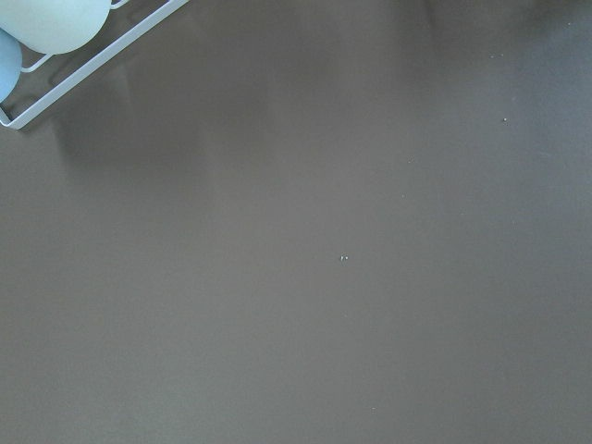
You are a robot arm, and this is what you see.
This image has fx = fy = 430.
Operator: Tell me the distance between the camera and point (29, 177). I need it in m. A rough figure will do.
Robot: Roughly 0.36 meters.
Operator: Length of the straight line joining point (337, 311) and point (233, 220) (m)? A rough figure will do.
Robot: I get 0.12 meters.
Operator: What's the camera's distance to point (233, 220) (m)? A rough figure will do.
Robot: It's about 0.36 meters away.
Operator: How far does the camera sit from point (337, 311) (m)? A rough figure will do.
Robot: About 0.36 meters.
